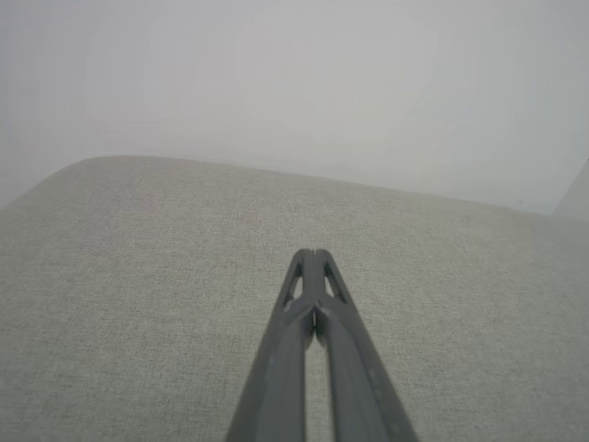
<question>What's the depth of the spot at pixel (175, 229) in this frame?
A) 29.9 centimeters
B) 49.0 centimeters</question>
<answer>A</answer>
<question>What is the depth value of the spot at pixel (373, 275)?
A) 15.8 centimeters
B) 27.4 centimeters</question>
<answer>B</answer>
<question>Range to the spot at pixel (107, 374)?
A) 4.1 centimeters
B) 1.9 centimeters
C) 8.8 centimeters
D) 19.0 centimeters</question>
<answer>D</answer>
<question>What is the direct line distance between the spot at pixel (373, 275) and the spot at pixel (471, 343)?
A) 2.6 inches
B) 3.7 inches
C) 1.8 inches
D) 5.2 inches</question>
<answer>B</answer>
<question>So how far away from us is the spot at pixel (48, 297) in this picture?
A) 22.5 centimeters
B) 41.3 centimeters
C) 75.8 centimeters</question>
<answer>A</answer>
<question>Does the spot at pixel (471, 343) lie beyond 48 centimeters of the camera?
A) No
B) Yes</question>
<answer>A</answer>
